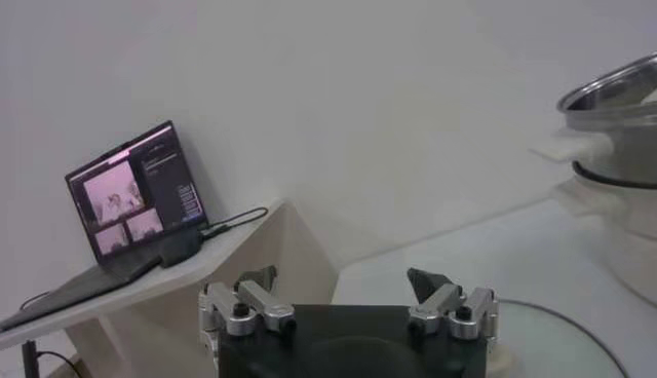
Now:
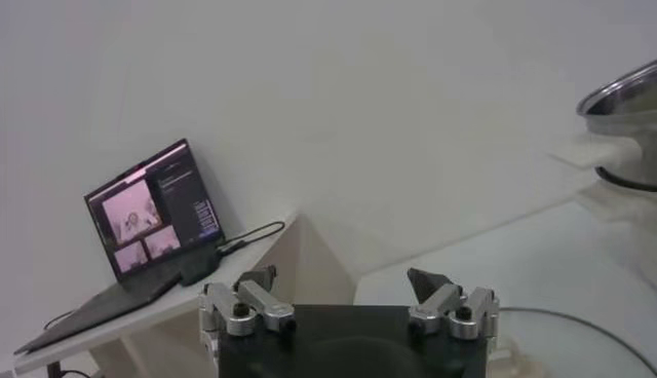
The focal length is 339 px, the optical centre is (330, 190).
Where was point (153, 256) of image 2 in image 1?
[134, 238]
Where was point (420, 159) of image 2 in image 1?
[406, 151]
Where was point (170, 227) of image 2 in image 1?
[153, 210]
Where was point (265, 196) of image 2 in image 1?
[250, 182]
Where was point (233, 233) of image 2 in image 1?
[216, 218]
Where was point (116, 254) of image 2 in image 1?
[97, 235]
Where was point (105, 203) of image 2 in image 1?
[86, 184]
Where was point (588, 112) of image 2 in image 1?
[568, 108]
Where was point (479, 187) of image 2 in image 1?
[463, 181]
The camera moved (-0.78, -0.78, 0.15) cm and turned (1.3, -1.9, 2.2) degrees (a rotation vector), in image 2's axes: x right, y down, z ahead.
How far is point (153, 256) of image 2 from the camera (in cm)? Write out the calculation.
Match in image 1: (134, 238)
Lens distortion: small
Corrected for the turn = (134, 238) rotated by (-1.3, 1.9, -2.2) degrees = (150, 252)
Disparity in y = 252 - 256 = -4 px, too small to triangulate
Estimated depth ≈ 86.8 cm
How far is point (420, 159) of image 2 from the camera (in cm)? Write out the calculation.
Match in image 1: (406, 151)
Lens distortion: small
Corrected for the turn = (406, 151) rotated by (-1.3, 1.9, -2.2) degrees = (416, 155)
Disparity in x = 416 - 420 = -4 px, too small to triangulate
Estimated depth ≈ 69.2 cm
